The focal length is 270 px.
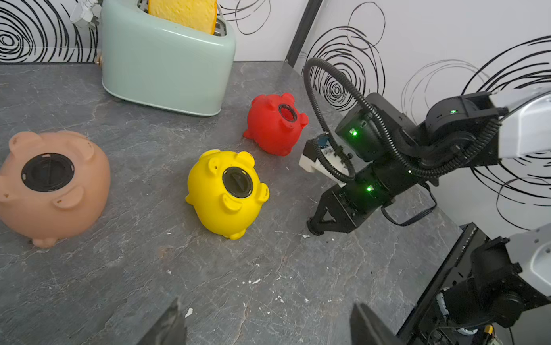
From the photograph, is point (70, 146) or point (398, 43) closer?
point (70, 146)

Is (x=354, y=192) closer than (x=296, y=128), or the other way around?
(x=354, y=192)

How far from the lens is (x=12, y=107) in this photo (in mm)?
408

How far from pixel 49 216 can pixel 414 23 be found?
0.821 meters

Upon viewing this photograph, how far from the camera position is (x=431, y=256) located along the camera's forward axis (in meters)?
0.562

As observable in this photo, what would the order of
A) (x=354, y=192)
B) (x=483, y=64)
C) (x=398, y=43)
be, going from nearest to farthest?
(x=354, y=192), (x=483, y=64), (x=398, y=43)

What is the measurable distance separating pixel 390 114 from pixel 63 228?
0.391 metres

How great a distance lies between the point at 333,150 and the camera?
0.435 meters

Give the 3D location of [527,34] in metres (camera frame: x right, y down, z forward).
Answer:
(0.508, -0.261, 0.547)

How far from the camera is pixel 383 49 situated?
0.754m

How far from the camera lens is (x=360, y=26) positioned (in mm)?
784

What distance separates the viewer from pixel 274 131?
511 millimetres

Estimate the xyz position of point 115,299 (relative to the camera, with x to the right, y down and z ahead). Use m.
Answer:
(-0.185, 0.136, 0.306)

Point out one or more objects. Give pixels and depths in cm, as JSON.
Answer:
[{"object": "red piggy bank", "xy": [269, 129], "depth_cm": 51.3}]

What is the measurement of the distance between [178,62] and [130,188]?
8.52 inches

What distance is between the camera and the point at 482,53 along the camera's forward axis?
604mm

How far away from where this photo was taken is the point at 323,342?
368mm

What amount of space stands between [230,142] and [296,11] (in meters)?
0.544
